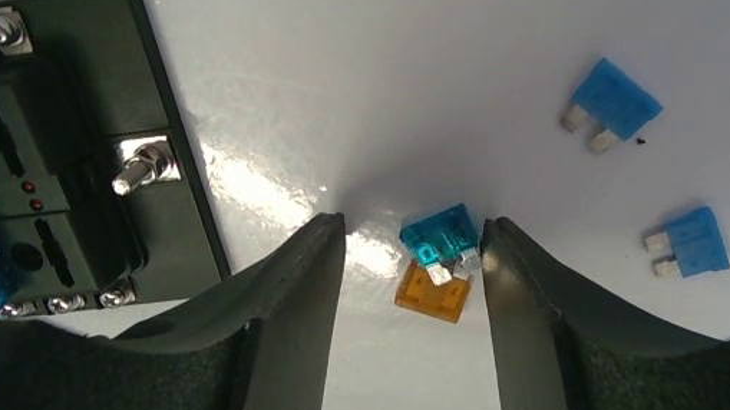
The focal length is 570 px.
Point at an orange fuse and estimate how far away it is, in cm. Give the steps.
Position in the image: (433, 294)
Edges: (401, 283), (464, 303)
Span in pixels = √((464 - 401)² + (303 - 283)²) = 66 px
True span ≈ 1.9 cm
Depth = focal length × true span / span in pixels = 570 × 1.9 / 66 = 16.4 cm
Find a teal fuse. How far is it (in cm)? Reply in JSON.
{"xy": [441, 231], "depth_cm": 15.0}
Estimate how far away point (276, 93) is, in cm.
14.0
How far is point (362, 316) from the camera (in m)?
0.17
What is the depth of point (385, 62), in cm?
13.6
